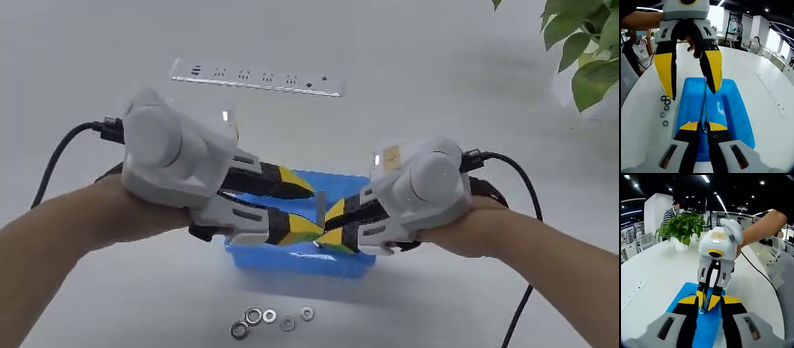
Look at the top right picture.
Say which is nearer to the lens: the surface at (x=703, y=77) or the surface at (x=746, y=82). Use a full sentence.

Of the surface at (x=703, y=77) and the surface at (x=746, y=82), the camera is closer to the surface at (x=703, y=77).

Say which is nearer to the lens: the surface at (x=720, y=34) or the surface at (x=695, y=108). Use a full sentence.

Of the surface at (x=720, y=34) and the surface at (x=695, y=108), the camera is closer to the surface at (x=695, y=108).

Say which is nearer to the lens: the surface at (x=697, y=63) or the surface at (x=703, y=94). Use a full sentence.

Of the surface at (x=697, y=63) and the surface at (x=703, y=94), the camera is closer to the surface at (x=703, y=94).

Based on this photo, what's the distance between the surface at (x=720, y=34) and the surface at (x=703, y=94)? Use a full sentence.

Measured point to point, the surface at (x=720, y=34) and the surface at (x=703, y=94) are 282.1 centimeters apart.

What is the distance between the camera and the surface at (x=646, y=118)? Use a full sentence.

The distance from the camera to the surface at (x=646, y=118) is 13.2 centimeters.

